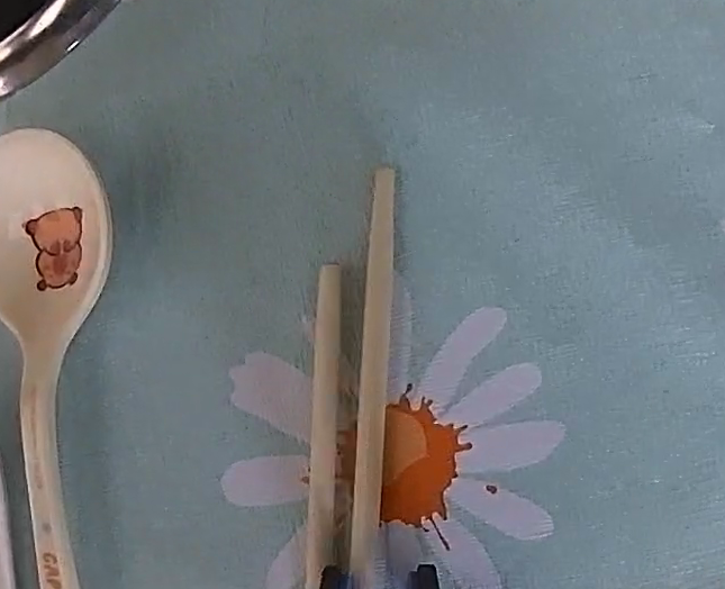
camera depth of the spot at pixel [445, 461] ... 12.3 centimeters
dist the spot at pixel [342, 343] to the spot at pixel [151, 106] ... 7.1 centimeters
camera-to-spot at pixel [425, 98] distance ... 13.5 centimeters
the spot at pixel [193, 278] depth ... 14.0 centimeters
proximity winner the spot at pixel [151, 106] vs the spot at pixel [717, 313] ... the spot at pixel [717, 313]
depth reading for the spot at pixel [85, 440] ... 14.0 centimeters
